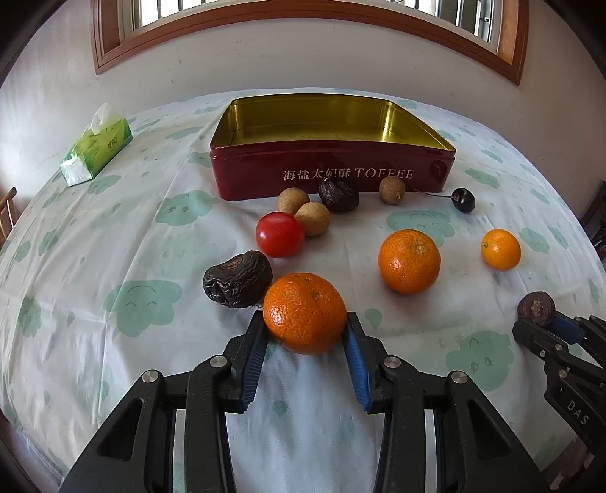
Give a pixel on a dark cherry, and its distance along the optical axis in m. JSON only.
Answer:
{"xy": [463, 200], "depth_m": 0.186}

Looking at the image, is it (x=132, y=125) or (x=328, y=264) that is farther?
(x=132, y=125)

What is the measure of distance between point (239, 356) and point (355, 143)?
165mm

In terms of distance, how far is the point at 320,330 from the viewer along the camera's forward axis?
9.7 centimetres

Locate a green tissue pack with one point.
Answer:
(97,152)

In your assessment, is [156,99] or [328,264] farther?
[156,99]

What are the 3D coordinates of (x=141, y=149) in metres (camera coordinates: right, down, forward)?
(-0.266, -0.174, 0.281)

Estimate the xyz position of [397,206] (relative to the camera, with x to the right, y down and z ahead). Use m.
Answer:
(0.083, -0.045, 0.194)

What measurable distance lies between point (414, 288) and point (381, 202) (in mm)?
97

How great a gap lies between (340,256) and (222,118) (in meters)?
0.187

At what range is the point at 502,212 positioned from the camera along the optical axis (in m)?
0.206

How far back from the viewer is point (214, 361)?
7.5 cm

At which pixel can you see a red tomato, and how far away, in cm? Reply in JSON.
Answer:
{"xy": [279, 234], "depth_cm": 14.0}

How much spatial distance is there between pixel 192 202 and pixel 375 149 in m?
0.167

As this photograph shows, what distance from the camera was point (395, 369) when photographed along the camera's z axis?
0.072 metres

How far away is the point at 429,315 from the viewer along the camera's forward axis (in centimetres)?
13.1

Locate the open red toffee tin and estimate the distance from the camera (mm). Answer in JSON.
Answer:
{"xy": [271, 161], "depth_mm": 170}

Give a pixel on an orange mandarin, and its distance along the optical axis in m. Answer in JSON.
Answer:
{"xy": [304, 313], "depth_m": 0.098}

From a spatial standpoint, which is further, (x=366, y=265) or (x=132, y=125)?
(x=132, y=125)

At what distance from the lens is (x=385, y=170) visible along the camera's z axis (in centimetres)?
18.8

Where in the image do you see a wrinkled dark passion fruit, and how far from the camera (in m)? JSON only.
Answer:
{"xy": [238, 280], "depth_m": 0.113}

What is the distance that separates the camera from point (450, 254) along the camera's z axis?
0.537 ft

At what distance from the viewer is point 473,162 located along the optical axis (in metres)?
0.283
